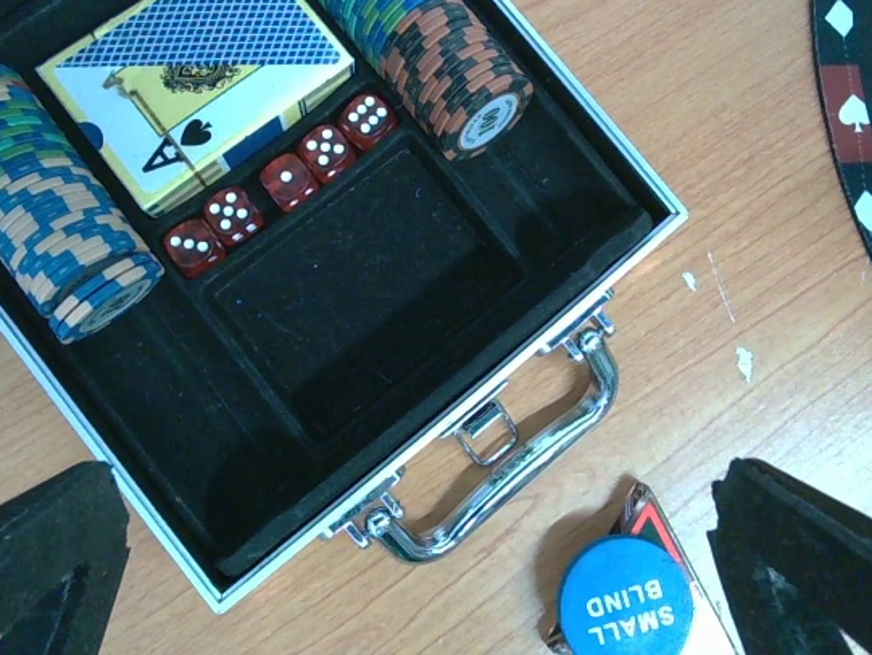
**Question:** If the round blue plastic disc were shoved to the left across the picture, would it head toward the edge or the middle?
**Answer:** the middle

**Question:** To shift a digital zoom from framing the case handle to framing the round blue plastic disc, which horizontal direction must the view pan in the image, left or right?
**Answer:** right

